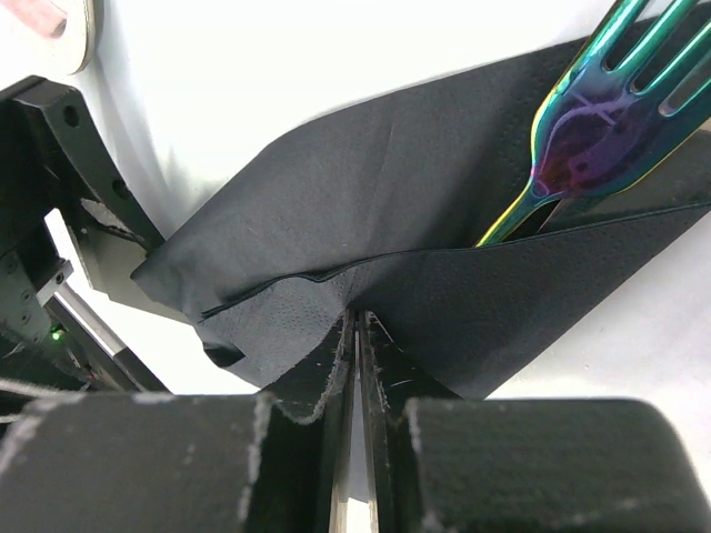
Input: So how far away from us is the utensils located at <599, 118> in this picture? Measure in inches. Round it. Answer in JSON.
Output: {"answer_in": 3}
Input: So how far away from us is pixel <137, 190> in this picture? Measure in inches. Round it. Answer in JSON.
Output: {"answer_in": 8}
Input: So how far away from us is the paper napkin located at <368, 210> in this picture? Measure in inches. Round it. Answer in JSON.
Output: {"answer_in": 5}
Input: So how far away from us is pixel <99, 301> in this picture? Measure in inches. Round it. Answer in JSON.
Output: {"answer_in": 13}
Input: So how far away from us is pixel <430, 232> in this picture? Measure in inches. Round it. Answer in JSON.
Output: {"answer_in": 5}
